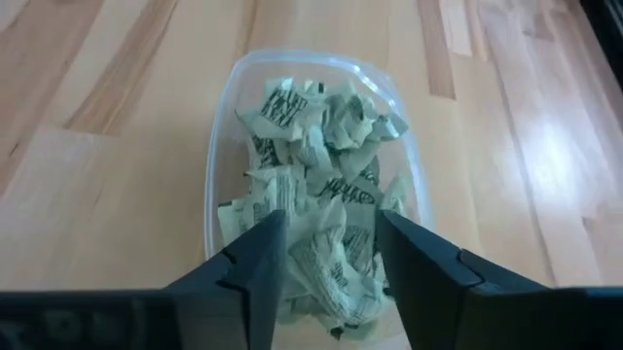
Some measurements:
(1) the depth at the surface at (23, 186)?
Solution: approx. 15.5 cm
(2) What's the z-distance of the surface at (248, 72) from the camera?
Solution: approx. 21.4 cm
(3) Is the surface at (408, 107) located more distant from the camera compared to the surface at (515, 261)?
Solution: yep
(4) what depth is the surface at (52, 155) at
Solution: approx. 16.4 cm
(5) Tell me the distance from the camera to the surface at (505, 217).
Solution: approx. 20.9 cm
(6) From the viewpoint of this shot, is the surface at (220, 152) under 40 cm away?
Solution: yep
